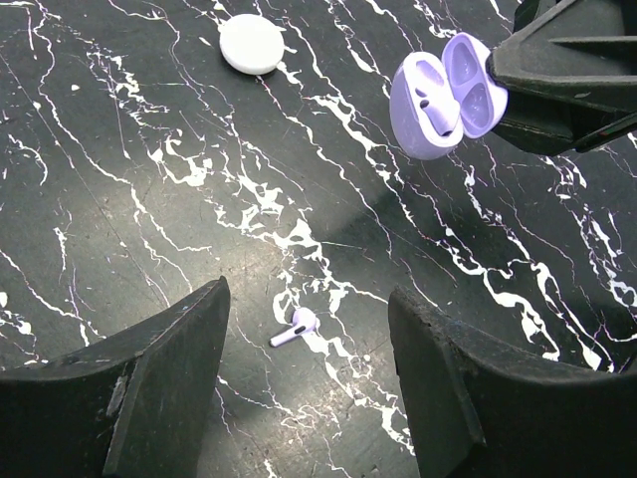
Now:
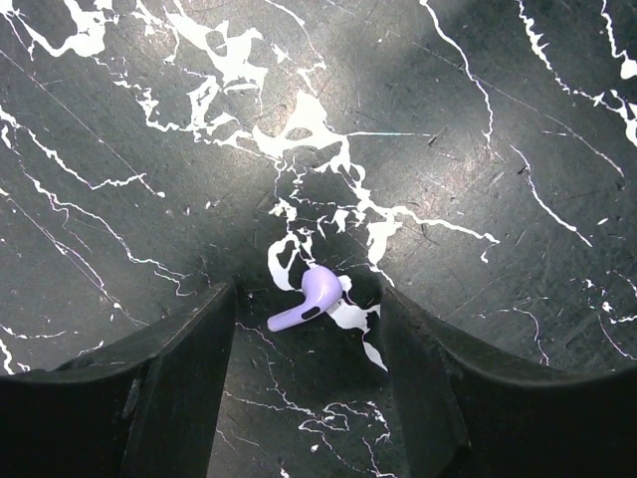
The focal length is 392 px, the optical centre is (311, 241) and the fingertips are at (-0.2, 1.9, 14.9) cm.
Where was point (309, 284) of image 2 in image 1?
[298, 316]
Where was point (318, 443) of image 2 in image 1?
[293, 438]
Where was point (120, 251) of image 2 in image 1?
[186, 288]
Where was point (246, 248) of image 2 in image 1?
[261, 295]
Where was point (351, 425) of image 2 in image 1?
[316, 424]
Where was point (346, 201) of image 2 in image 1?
[319, 276]
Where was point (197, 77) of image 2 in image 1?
[248, 204]
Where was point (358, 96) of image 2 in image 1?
[327, 225]
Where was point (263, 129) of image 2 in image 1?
[278, 234]
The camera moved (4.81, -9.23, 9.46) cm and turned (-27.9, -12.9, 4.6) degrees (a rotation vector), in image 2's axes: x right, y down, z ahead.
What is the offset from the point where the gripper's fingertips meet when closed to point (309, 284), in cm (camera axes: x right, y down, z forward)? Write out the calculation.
Match in image 1: (298, 316)
Lens distortion: small
Without the rotation = (298, 316) rotated by (27.9, 12.9, -4.6) degrees = (388, 117)
Parallax in y = 117 - 284 = -167 px
Pixels from centre = 117 - 241 = -124 px
Depth = (focal length * move down - pixels from centre * move ahead) / parallax = (392 * (-9.23) - (-124) * 9.46) / (-167) = (-3618.16 - (-1173.04)) / (-167) = -2445.12 / (-167) = 14.6 cm
Right of the camera = (x - centre x) * depth / focal length = (309 - 311) * 14.6 / 392 = -0.1 cm
Down from the camera = (y - centre y) * depth / focal length = (284 - 241) * 14.6 / 392 = 1.6 cm
From the fingertips = (right, down, depth) - fingertips = (-0.1, 1.6, 14.6) - (-0.2, 1.9, 14.9) = (0.1, -0.3, -0.3) cm
Would closing now pinch that exact spot? yes
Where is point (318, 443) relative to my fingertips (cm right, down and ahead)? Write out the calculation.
Match in image 1: (293, 438)
Lens distortion: small
Without the rotation = (293, 438) rotated by (27.9, 12.9, -4.6) degrees = (388, 231)
Parallax in y = 231 - 443 = -212 px
Pixels from centre = 231 - 241 = -10 px
Depth = (focal length * move down - pixels from centre * move ahead) / parallax = (392 * (-9.23) - (-10) * 9.46) / (-212) = (-3618.16 - (-94.6)) / (-212) = -3523.56 / (-212) = 16.6 cm
Right of the camera = (x - centre x) * depth / focal length = (318 - 311) * 16.6 / 392 = 0.3 cm
Down from the camera = (y - centre y) * depth / focal length = (443 - 241) * 16.6 / 392 = 8.6 cm
From the fingertips = (right, down, depth) - fingertips = (0.3, 8.6, 16.6) - (-0.2, 1.9, 14.9) = (0.5, 6.7, 1.7) cm
Would closing now pinch that exact spot? no
